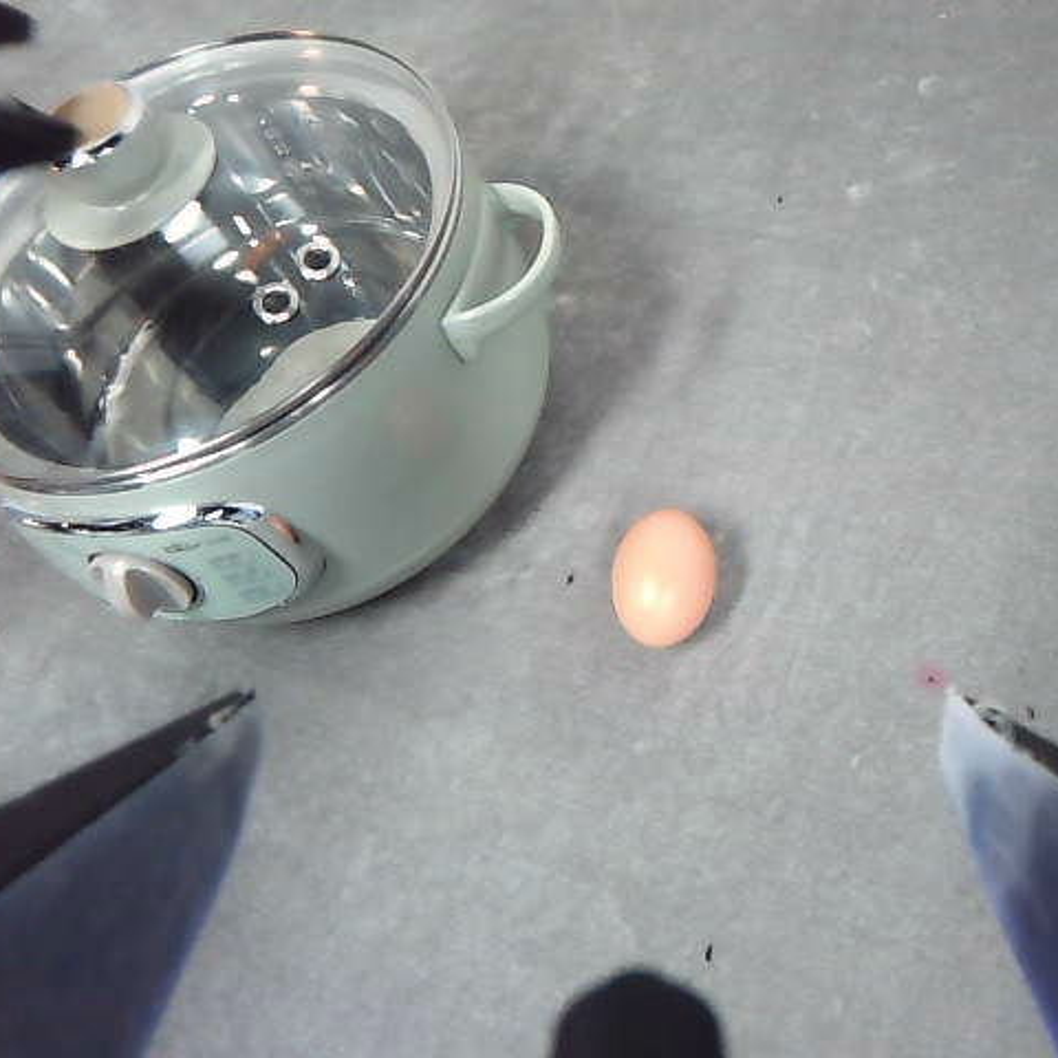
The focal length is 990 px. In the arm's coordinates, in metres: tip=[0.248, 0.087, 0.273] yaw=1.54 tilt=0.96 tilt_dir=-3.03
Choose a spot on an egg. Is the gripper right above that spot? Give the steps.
Egg: pixel (662, 578)
Where the gripper would land: (762, 997)
Gap right in the image ~ -0.026 m
Gap up in the image ~ 0.144 m
Image right, in the arm's axes = (cos(yaw), sin(yaw)) = (cos(1.54), sin(1.54)) = (0.031, 1.000)
Image up, in the arm's axes = (-sin(yaw), cos(yaw)) = (-1.000, 0.031)
Move = gap right * image right + gap up * image up = -0.026 * (0.031, 1.000) + 0.144 * (-1.000, 0.031) = (-0.145, -0.022) m
Target = tip + move = (0.248, 0.087) + (-0.145, -0.022) = (0.103, 0.065) m
Length of the move = sqrt((-0.145)**2 + (-0.022)**2) = 0.147 m
Lined up (within 0.02 m)? 0.147 >= 0.02, so no
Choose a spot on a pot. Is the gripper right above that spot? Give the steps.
Pot: pixel (344, 474)
Where the gripper would land: (762, 997)
Gap right in the image ~ -0.135 m
Gap up in the image ~ 0.165 m
Image right, in the arm's axes = (cos(yaw), sin(yaw)) = (cos(1.54), sin(1.54)) = (0.031, 1.000)
Image up, in the arm's axes = (-sin(yaw), cos(yaw)) = (-1.000, 0.031)
Move = gap right * image right + gap up * image up = -0.135 * (0.031, 1.000) + 0.165 * (-1.000, 0.031) = (-0.169, -0.130) m
Target = tip + move = (0.248, 0.087) + (-0.169, -0.130) = (0.079, -0.043) m
Length of the move = sqrt((-0.169)**2 + (-0.130)**2) = 0.213 m
Lined up (within 0.02 m)? 0.213 >= 0.02, so no
